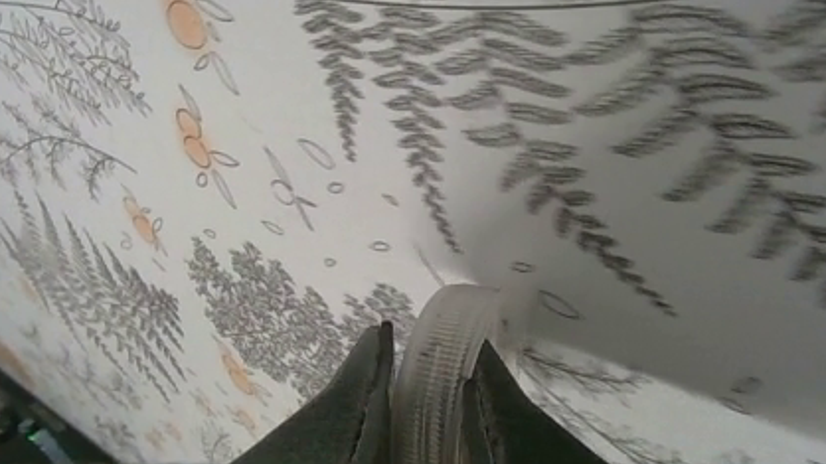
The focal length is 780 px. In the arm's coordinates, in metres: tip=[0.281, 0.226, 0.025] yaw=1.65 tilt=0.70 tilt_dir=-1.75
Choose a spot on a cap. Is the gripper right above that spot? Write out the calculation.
Cap: at (441, 368)
Spot straight below the gripper: (472, 309)
Error right in the image ≈ 0.012 m, after correcting for the viewing angle (in raw pixels, the point is left of the landing spot)
Error up in the image ≈ 0.012 m, after correcting for the viewing angle (in raw pixels, the point is below the landing spot)
Image right, in the arm's axes = (cos(yaw), sin(yaw)) = (cos(1.65), sin(1.65)) = (-0.079, 0.997)
Image up, in the arm's axes = (-sin(yaw), cos(yaw)) = (-0.997, -0.079)
Move = error right · image right + error up · image up = 0.012 · (-0.079, 0.997) + 0.012 · (-0.997, -0.079) = (-0.013, 0.011) m
Target = tip + move = (0.281, 0.226) + (-0.013, 0.011) = (0.268, 0.237) m
Distance to move = √((-0.013)² + 0.011²) = 0.017 m
Lined up (within 0.02 m)? 0.017 < 0.02, so yes
